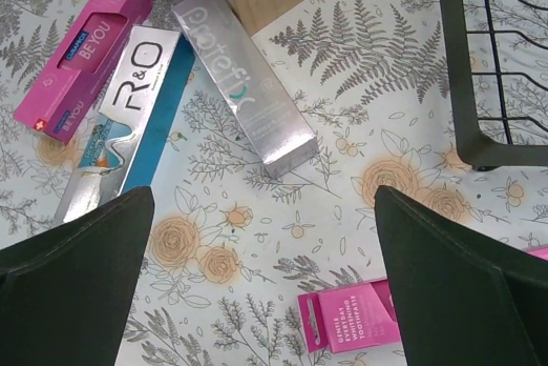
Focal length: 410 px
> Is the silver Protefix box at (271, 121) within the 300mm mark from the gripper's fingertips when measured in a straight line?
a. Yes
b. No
a
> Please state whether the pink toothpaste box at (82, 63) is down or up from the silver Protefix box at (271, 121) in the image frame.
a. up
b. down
a
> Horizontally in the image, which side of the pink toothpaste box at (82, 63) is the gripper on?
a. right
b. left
a
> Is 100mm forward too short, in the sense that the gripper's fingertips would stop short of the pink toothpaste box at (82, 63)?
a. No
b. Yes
b
